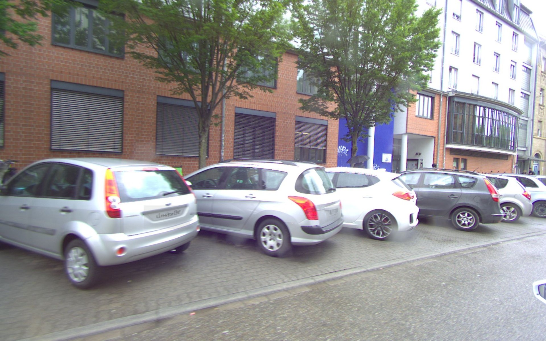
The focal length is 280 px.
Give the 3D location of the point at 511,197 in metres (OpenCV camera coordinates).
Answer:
(7.64, 0.77, 9.05)

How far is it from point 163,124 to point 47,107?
4.05 m

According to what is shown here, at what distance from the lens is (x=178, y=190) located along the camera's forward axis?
3880 millimetres

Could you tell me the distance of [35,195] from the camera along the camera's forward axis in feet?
12.1

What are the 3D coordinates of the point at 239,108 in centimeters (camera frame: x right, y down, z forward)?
(-179, -310, 1414)

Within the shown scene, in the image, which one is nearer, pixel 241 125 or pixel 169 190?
pixel 169 190

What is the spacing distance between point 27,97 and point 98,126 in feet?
7.50

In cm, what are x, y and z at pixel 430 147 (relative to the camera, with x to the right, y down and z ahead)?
(1266, -193, 2281)

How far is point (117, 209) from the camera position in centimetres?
321

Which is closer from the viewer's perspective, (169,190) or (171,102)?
(169,190)

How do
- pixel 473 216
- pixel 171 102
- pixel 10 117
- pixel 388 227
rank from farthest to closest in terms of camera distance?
pixel 171 102
pixel 10 117
pixel 473 216
pixel 388 227

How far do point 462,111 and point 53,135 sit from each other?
2730cm

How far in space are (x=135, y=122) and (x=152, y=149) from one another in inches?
49.6

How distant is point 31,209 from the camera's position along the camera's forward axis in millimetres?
3582

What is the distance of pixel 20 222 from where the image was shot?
370cm

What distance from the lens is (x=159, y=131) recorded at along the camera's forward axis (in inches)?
487

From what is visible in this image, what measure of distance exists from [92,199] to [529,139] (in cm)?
4258

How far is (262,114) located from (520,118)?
108 feet

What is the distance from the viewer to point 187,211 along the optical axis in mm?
4015

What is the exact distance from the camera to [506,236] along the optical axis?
6883 millimetres

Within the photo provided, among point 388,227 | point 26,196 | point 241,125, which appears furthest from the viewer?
point 241,125

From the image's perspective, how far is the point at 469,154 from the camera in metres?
25.7
